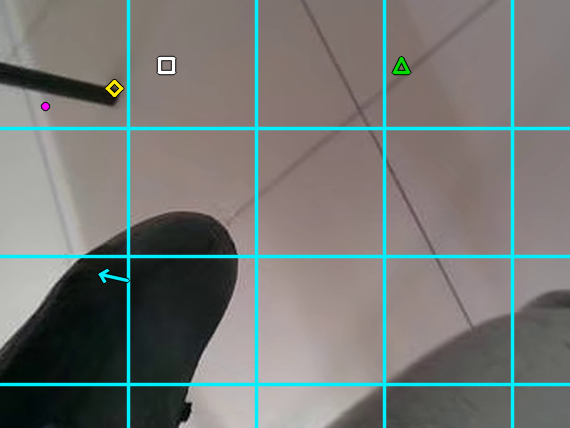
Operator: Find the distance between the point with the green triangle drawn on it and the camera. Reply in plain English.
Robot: The point with the green triangle drawn on it sits 667 millimeters from the camera.
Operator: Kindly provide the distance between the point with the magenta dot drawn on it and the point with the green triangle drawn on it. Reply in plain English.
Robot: The direct distance between the point with the magenta dot drawn on it and the point with the green triangle drawn on it works out to 681 millimeters.
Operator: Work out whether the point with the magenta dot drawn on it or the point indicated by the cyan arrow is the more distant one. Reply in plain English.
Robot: Comparing the point indicated by the cyan arrow and the point with the magenta dot drawn on it, the more distant object is the point with the magenta dot drawn on it.
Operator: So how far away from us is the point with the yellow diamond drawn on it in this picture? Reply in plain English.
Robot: The point with the yellow diamond drawn on it is at a depth of 977 millimeters.
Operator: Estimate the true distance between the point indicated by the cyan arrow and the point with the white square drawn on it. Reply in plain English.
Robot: The estimated distance from the point with the white square drawn on it to the point indicated by the cyan arrow is 848 millimeters.
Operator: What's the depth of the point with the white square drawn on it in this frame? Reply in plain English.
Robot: In this image, the depth of the point with the white square drawn on it is roughly 893 millimeters.
